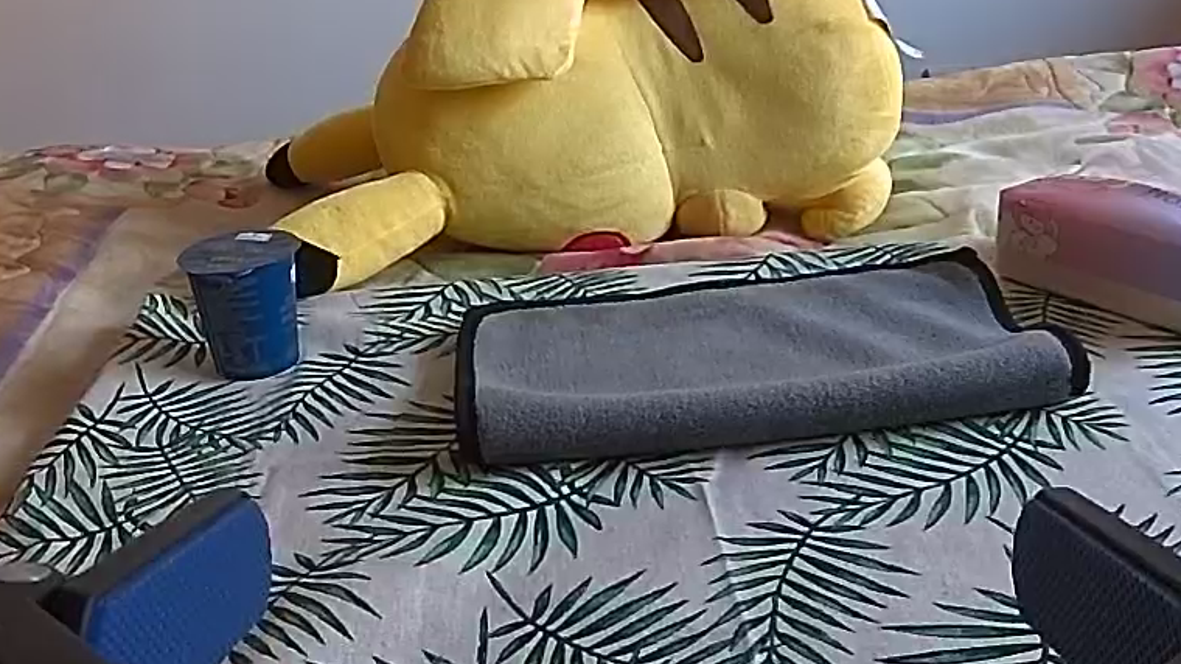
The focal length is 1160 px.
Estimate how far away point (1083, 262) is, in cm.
61.4
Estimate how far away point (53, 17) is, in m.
1.708
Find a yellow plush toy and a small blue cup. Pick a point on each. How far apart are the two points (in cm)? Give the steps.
Yellow plush toy: at (641, 112), depth ≈ 78.7 cm
Small blue cup: at (240, 302), depth ≈ 56.7 cm
Gap across the image ≈ 23.5 cm
Depth gap = 78.7 - 56.7 = 22.0 cm
Total distance = √(gap across the image² + depth gap²) = √(23.5² + 22.0²) = 32.2 cm
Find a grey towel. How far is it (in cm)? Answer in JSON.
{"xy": [765, 361], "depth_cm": 55.6}
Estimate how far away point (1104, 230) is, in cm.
60.1
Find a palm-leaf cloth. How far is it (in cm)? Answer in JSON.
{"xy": [609, 649], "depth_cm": 37.3}
